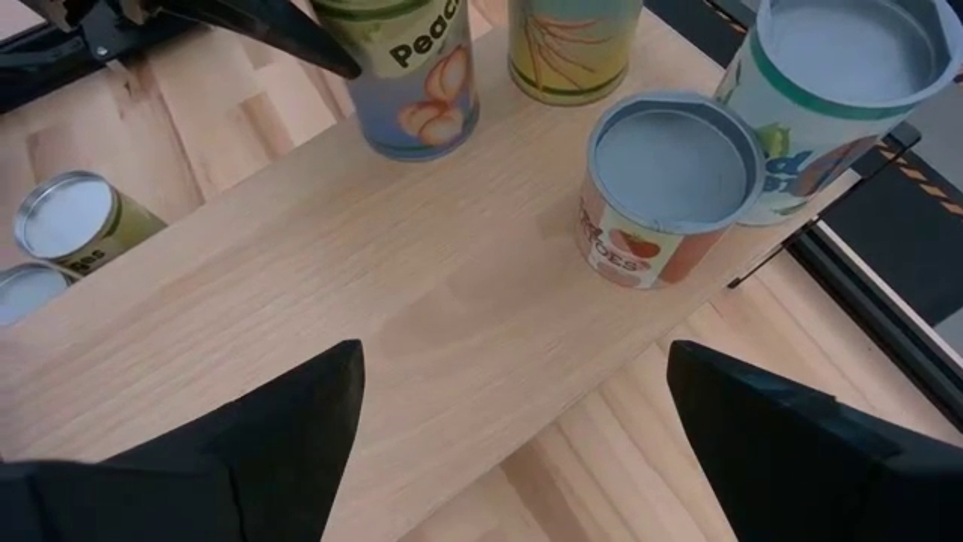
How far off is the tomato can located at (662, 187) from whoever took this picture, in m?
0.191 m or so.
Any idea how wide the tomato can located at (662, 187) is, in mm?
61 mm
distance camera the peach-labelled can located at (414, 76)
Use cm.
20.9 cm or so.
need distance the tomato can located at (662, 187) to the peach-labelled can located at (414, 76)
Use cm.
The distance is about 11.3 cm.
